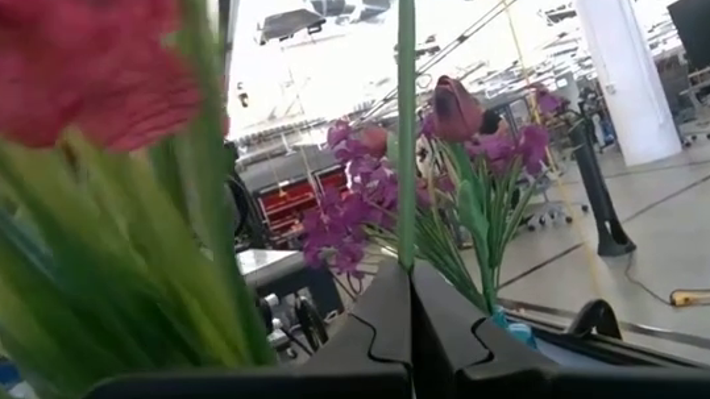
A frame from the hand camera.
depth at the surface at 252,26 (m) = 3.35
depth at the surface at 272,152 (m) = 3.96
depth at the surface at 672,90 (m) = 3.97
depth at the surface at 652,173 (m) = 4.23
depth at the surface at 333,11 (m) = 3.57
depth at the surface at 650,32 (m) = 3.79
